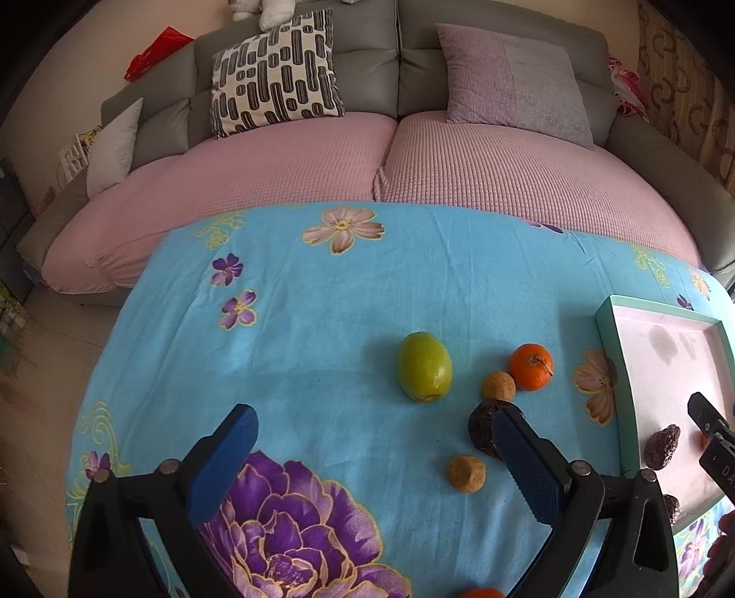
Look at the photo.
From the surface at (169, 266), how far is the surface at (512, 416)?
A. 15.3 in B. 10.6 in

A

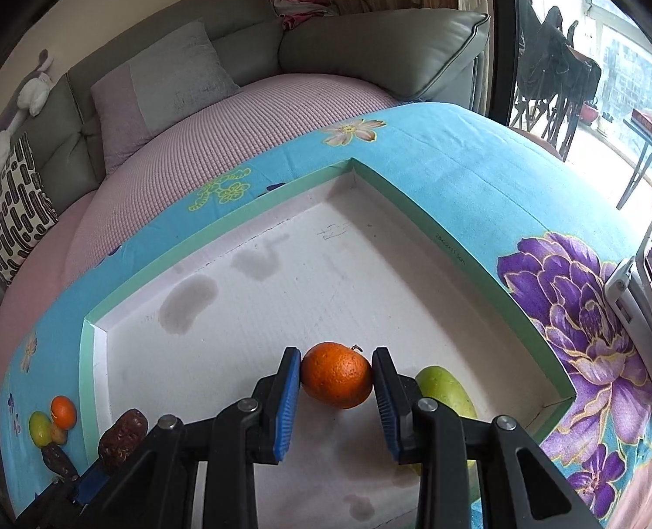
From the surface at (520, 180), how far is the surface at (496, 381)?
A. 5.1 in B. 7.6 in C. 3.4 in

B

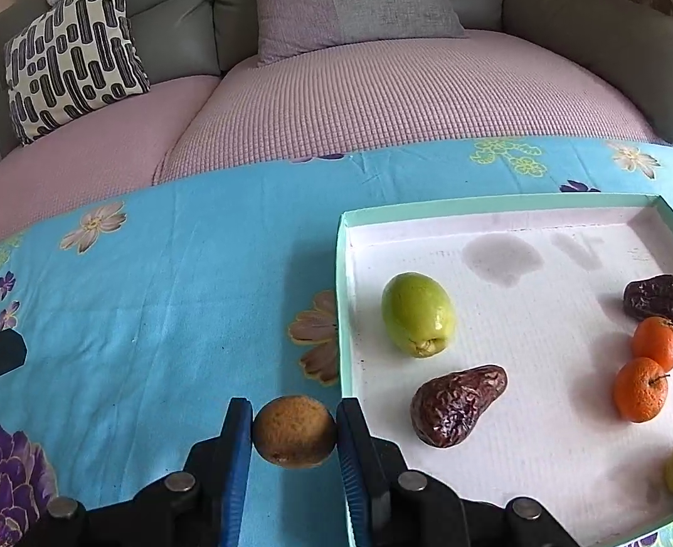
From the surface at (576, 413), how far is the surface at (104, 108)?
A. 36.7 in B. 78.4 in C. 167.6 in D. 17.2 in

A

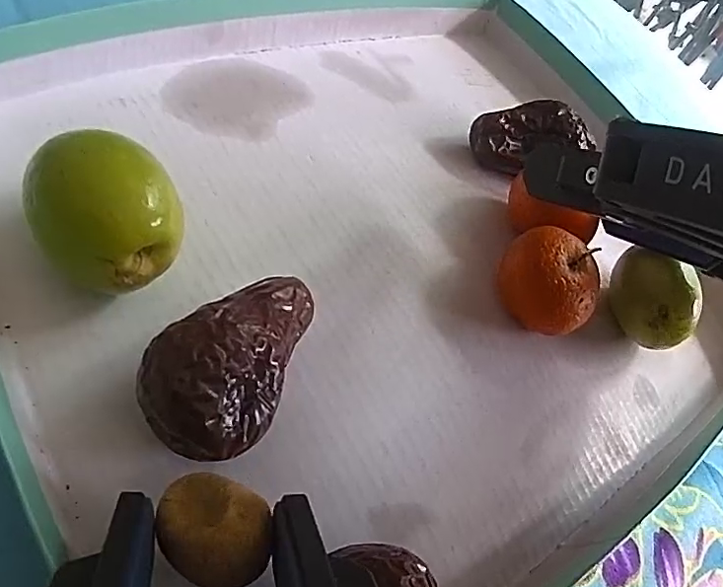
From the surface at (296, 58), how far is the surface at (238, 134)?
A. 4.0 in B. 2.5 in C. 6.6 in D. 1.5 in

B

